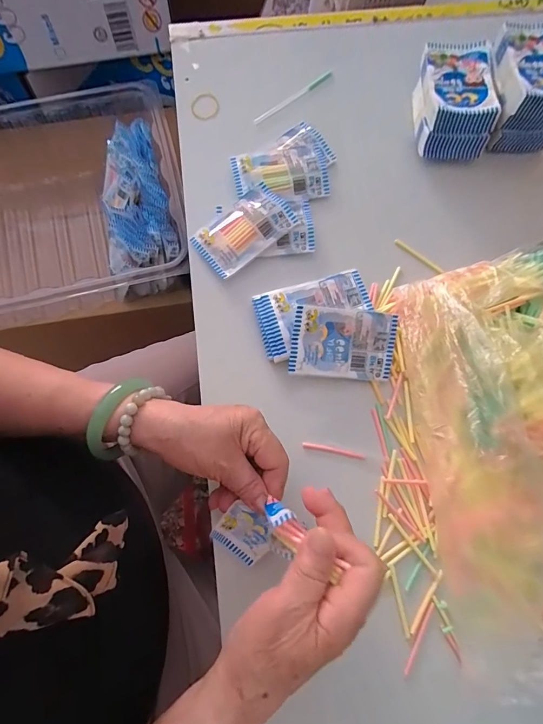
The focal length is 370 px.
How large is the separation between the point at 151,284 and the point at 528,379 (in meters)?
0.53

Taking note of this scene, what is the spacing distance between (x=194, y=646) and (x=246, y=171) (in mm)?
491

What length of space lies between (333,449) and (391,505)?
0.07 metres

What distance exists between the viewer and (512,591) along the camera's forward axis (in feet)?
1.06

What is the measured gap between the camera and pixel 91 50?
65.4cm

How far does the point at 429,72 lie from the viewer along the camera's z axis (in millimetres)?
444

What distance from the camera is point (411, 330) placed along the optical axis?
353 mm

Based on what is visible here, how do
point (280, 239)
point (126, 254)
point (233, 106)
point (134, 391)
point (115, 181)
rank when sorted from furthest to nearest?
point (115, 181) → point (126, 254) → point (233, 106) → point (280, 239) → point (134, 391)

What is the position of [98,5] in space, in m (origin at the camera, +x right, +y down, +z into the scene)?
(-0.284, -0.571, 0.597)

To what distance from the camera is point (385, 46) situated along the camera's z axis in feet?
1.66

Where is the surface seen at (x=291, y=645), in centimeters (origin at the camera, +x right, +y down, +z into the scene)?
(1.0, 16.5, 21.1)

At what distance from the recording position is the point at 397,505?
357 millimetres

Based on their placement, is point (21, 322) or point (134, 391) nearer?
point (134, 391)

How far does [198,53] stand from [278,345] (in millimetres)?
403

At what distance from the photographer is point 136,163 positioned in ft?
2.02

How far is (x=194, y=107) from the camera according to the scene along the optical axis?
1.500 ft

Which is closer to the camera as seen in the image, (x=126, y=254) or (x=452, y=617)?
(x=452, y=617)

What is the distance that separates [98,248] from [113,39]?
348mm

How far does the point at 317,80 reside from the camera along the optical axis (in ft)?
1.57

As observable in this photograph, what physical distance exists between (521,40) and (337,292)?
33.7 cm

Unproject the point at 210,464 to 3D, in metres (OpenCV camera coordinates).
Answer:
(-0.048, 0.079, 0.275)

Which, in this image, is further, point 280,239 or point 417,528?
point 280,239

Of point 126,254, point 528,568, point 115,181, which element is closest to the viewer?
point 528,568
